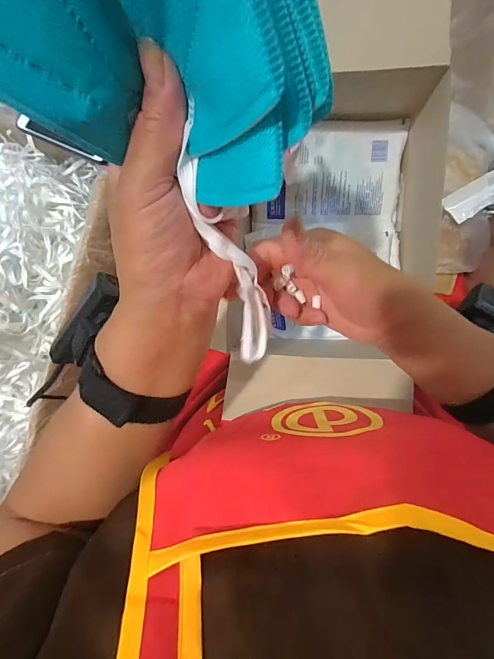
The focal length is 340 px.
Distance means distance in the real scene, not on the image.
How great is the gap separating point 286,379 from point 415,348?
0.133 metres

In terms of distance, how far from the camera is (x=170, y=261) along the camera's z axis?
172 millimetres

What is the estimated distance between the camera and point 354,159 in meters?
0.395

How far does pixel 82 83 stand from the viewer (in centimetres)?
12.8

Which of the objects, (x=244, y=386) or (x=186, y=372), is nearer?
(x=186, y=372)

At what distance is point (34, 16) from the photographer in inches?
4.38

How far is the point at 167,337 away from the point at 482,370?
20.9cm

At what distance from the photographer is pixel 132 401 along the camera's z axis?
0.663 feet

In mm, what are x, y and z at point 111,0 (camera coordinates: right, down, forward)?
(-50, -122, 120)

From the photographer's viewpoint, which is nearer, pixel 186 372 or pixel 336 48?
pixel 186 372

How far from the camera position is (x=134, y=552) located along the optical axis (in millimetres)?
169

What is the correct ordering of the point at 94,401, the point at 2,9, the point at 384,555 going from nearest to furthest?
the point at 2,9 < the point at 384,555 < the point at 94,401

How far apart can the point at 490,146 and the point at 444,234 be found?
0.138 metres

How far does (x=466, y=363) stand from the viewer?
8.99 inches

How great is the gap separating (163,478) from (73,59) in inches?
8.24

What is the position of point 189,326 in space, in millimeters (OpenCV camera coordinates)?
(-34, -2, 198)

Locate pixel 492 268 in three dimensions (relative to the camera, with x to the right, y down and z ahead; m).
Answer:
(0.337, -0.085, 0.450)

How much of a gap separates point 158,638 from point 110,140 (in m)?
0.208

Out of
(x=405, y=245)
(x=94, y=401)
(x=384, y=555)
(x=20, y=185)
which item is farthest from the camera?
(x=20, y=185)

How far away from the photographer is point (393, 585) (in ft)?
0.517

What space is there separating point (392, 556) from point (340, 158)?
39.3 centimetres

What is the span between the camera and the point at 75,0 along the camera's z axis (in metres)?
0.113

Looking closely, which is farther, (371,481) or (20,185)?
(20,185)
